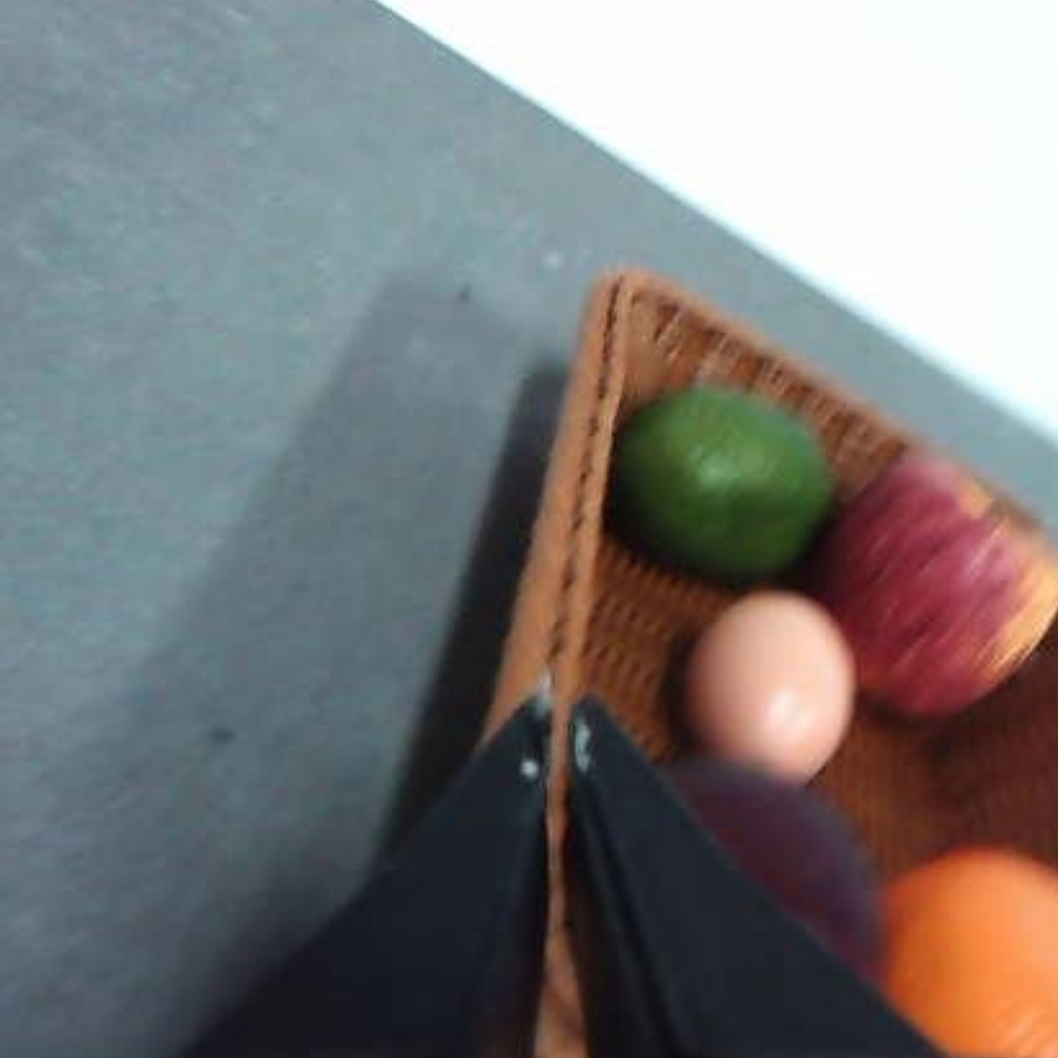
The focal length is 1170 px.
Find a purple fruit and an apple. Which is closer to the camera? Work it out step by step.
Purple fruit: at (796, 858), depth ≈ 21.1 cm
Apple: at (943, 587), depth ≈ 34.6 cm
Comparison: 21.1 < 34.6
Closer: purple fruit
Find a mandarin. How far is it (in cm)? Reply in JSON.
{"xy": [1041, 974], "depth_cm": 22.7}
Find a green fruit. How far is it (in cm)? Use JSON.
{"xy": [721, 483], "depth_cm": 34.4}
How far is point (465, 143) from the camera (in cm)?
59.8
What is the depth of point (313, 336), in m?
0.39
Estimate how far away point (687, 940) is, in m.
0.08
